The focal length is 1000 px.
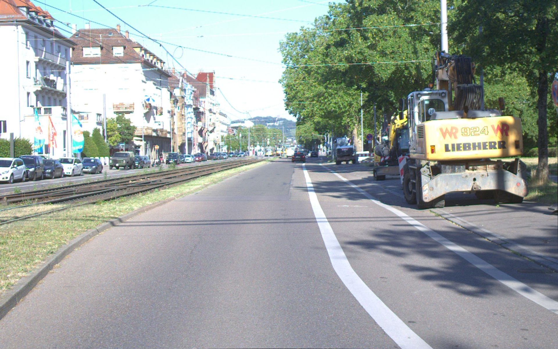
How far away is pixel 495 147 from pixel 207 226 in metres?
8.29

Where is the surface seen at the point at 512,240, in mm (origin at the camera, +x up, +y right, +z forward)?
(-1233, 4191, 17759)

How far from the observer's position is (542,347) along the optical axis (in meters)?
8.17

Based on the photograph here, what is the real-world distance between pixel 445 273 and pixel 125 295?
4.46 m

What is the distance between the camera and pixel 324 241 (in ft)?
58.6

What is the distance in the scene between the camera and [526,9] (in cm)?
2866

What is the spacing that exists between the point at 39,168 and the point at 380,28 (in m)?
27.3

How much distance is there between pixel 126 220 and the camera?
22141 mm

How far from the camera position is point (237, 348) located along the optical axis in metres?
8.01

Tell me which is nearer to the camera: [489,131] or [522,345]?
[522,345]

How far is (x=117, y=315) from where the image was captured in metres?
9.66

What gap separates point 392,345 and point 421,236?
1088cm

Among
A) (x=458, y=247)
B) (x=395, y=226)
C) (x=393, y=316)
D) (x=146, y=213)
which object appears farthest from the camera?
(x=146, y=213)

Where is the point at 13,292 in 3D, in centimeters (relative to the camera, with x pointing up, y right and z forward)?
(-126, -274, 1034)

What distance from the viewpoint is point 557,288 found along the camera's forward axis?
11.9 m

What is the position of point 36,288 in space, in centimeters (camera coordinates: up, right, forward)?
(-130, -270, 1116)

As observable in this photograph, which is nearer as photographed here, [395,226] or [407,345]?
[407,345]

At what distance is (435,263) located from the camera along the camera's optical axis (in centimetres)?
1437

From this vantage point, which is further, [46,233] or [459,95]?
[459,95]

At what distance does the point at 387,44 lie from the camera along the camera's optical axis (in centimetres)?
5836

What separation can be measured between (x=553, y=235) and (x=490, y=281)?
19.8 feet

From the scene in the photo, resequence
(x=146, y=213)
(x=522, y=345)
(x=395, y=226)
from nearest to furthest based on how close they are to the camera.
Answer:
(x=522, y=345), (x=395, y=226), (x=146, y=213)

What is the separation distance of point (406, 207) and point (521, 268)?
1473cm
